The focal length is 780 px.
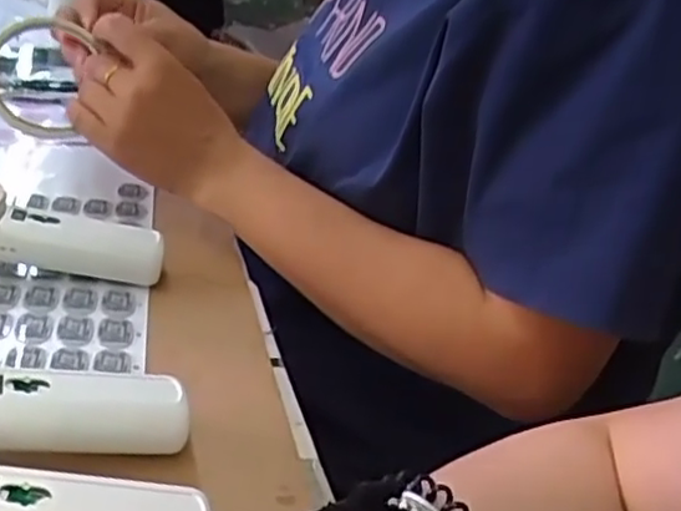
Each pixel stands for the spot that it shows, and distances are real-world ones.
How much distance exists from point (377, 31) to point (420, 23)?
41mm

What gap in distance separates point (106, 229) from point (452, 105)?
0.220m

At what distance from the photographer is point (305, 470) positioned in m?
0.391

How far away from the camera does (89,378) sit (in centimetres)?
36.0

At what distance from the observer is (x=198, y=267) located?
51.8cm

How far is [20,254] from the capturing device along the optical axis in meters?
0.450

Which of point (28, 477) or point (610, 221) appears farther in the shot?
point (610, 221)

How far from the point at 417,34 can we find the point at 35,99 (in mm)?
401

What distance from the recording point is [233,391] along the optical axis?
1.399 ft

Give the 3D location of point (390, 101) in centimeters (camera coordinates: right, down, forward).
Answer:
(2.9, -9.3, 47.6)

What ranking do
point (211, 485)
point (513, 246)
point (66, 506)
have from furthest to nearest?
point (513, 246), point (211, 485), point (66, 506)

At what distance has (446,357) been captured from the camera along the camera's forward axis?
1.479 ft

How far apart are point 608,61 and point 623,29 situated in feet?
0.053

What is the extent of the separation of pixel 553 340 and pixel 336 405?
0.564ft

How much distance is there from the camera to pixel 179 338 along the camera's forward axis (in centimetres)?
44.9

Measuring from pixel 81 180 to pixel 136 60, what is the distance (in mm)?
153

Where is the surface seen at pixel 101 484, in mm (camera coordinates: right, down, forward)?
(-96, 92, 310)

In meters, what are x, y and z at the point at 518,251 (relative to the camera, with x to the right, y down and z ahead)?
(0.090, -0.003, 0.422)

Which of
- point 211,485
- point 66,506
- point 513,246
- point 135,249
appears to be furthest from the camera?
point 135,249

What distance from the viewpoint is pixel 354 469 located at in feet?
1.790

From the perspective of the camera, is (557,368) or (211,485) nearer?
(211,485)

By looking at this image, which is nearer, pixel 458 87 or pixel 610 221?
pixel 610 221

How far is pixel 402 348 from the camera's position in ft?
1.526
